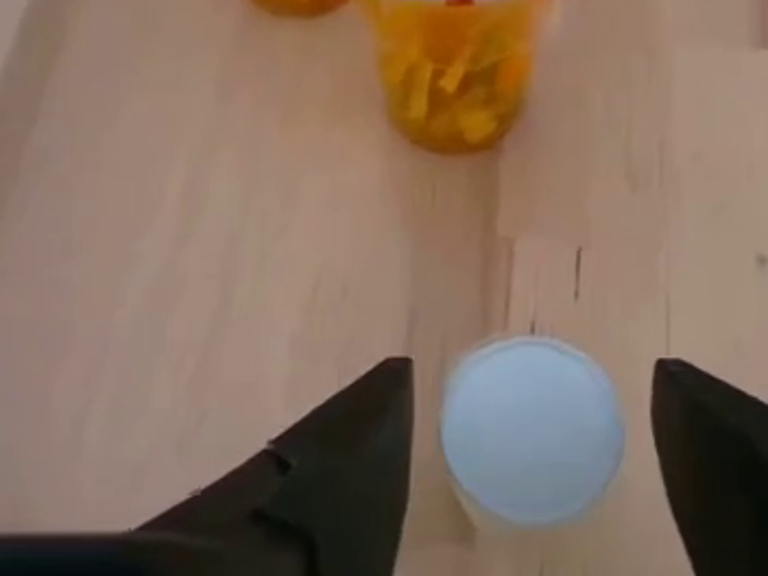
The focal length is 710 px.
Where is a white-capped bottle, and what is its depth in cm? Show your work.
Location: (529, 433)
Edge pixels: (533, 337), (533, 526)
Span in the image = 526 - 337 = 189 px
True span ≈ 2.6 cm
Depth = focal length * true span / span in the image = 710 * 2.6 / 189 = 9.8 cm
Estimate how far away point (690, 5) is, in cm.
20.6
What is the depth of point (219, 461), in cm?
15.5
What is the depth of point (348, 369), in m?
0.164
